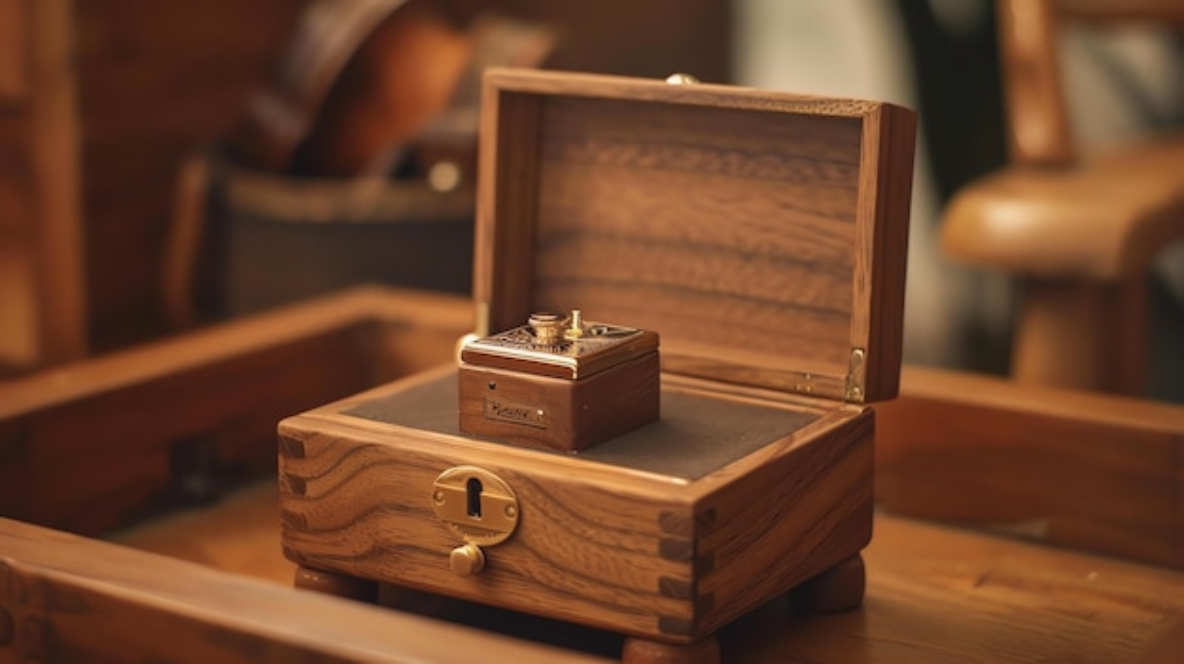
Which is further off, point (x=1071, y=560) or the brass keyhole escutcheon near (x=475, y=506)?
a. the brass keyhole escutcheon near (x=475, y=506) b. point (x=1071, y=560)

b

I'm checking: the small gold music box near (x=558, y=383) further than 210 centimetres from the camera?
a. Yes b. No

b

Between point (x=572, y=167) and the brass keyhole escutcheon near (x=475, y=506), how far is it?
a. 31.6 centimetres b. 10.2 centimetres c. 18.0 centimetres d. 5.8 centimetres

c

